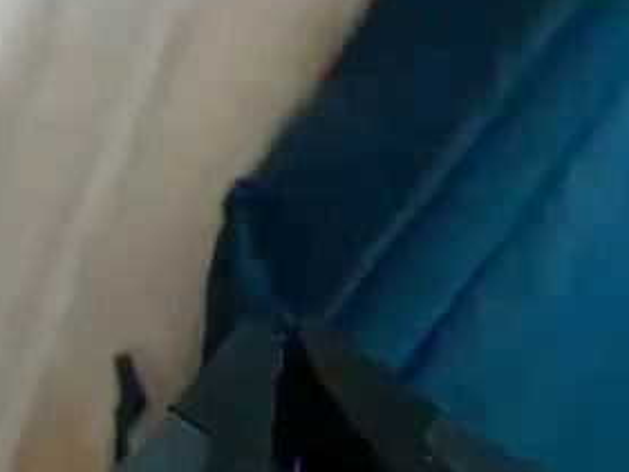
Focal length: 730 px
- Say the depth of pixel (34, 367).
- 0.192 metres
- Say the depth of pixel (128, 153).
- 0.221 metres
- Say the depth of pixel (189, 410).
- 0.074 metres
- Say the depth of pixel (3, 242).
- 0.195 metres
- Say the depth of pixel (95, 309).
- 0.204 metres
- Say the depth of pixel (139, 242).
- 0.216 metres
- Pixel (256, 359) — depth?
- 0.089 metres
